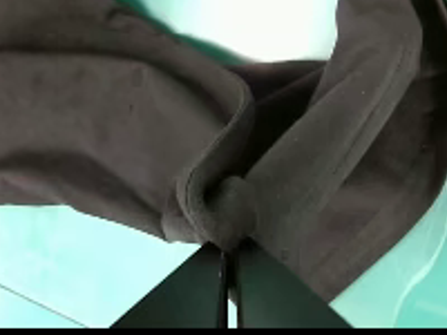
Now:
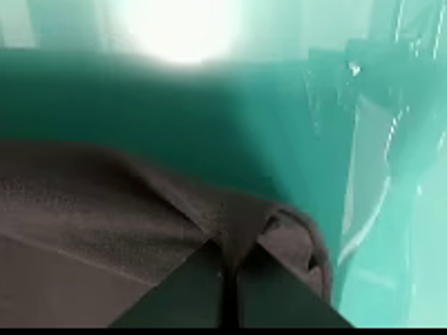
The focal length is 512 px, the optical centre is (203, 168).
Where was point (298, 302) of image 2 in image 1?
on the gripper
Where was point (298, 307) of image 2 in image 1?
on the gripper
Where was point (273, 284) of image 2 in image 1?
on the gripper
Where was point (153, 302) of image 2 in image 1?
on the gripper
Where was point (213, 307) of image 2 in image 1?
on the gripper
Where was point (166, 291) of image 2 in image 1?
on the gripper
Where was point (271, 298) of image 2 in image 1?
on the gripper
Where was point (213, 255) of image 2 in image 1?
on the gripper
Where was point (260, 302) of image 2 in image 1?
on the gripper
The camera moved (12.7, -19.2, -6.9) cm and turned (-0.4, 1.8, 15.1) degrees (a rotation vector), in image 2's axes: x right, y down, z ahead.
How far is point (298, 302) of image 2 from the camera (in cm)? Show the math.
Match in image 1: it moves with the camera, so can't triangulate
Depth by eye ≈ 11.2 cm
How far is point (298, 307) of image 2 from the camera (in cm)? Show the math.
Match in image 1: it moves with the camera, so can't triangulate
Depth by eye ≈ 10.9 cm
